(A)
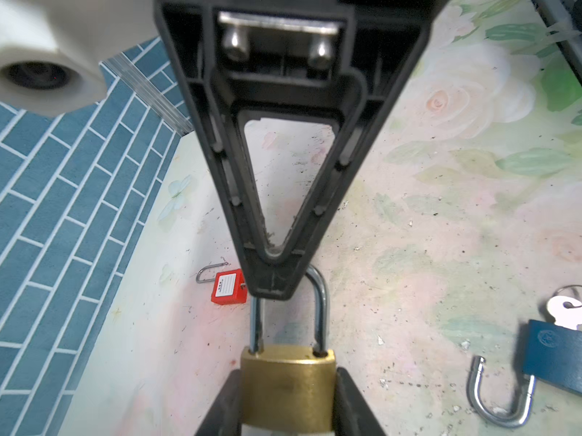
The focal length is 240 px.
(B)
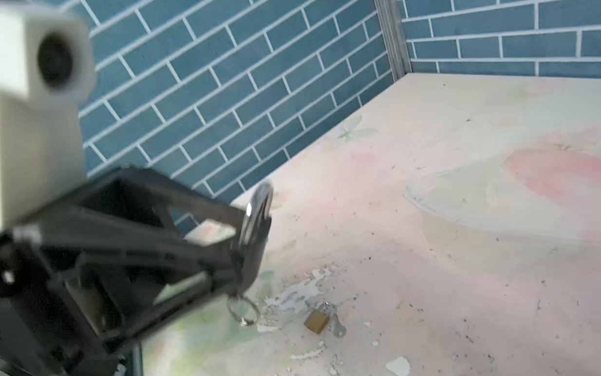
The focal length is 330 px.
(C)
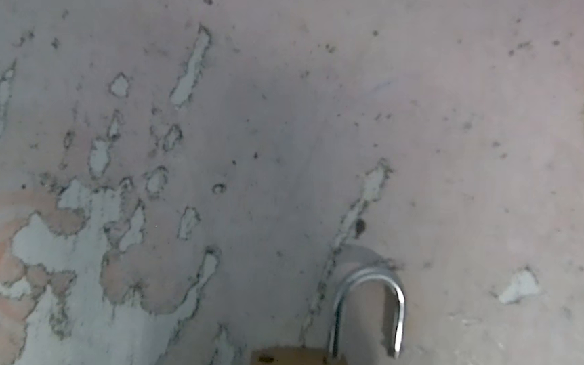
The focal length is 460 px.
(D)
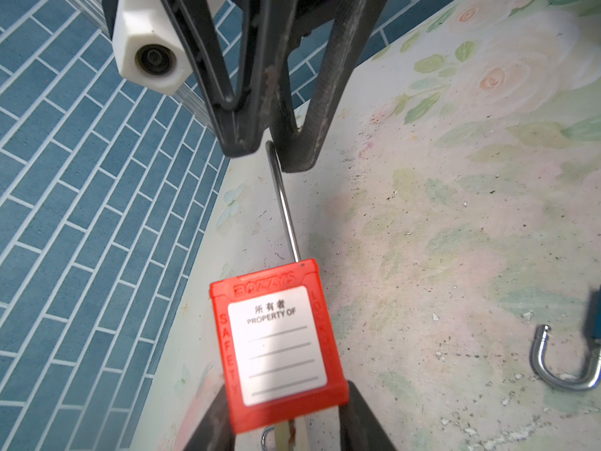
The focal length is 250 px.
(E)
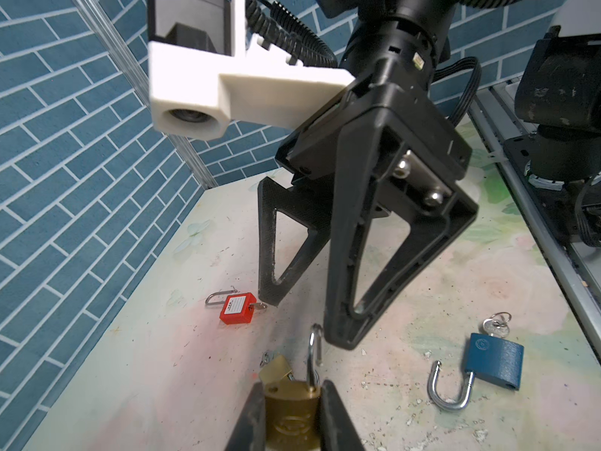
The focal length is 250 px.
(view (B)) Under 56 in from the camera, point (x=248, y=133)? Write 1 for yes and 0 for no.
1
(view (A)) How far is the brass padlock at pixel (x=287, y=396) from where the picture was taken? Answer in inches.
3.2 in or so.
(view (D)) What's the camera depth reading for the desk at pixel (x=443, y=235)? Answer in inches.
10.6 in or so.
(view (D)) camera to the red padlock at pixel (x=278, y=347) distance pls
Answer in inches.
Roughly 3.1 in from the viewpoint.
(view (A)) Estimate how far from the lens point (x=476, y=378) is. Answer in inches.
About 6.7 in.
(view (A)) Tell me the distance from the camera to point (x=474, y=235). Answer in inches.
It's roughly 8.7 in from the lens.
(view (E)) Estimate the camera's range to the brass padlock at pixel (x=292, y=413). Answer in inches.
Close to 3.1 in.
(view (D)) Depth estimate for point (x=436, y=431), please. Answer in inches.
I'd estimate 7.6 in.
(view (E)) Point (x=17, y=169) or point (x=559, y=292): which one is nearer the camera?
Point (x=559, y=292), by the look of it.
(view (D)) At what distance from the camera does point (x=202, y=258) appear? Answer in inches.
22.9 in.
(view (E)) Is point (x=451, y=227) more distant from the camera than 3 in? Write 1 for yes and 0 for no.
1
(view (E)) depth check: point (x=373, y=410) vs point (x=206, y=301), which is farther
Point (x=206, y=301) is the farther one.
